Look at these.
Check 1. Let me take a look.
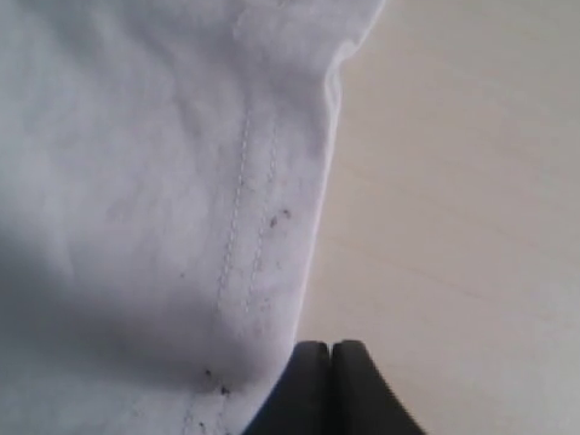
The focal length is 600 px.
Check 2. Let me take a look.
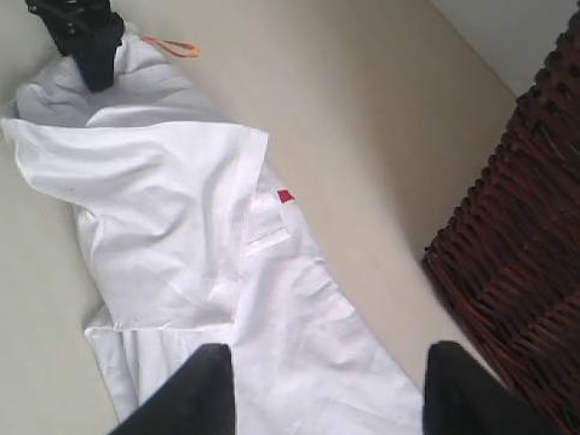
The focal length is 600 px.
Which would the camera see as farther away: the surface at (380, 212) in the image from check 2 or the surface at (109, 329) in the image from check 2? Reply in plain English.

the surface at (380, 212) in the image from check 2

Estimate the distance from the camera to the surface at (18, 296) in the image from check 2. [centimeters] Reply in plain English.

Close to 46.3 cm.

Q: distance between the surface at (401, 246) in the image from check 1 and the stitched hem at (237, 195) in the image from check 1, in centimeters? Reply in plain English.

About 4.1 cm, straight-line.

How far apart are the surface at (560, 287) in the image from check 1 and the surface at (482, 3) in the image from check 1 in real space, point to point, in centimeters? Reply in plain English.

Somewhere around 7.4 cm.

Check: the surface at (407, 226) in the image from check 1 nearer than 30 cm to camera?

yep

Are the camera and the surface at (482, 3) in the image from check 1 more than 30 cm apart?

nope

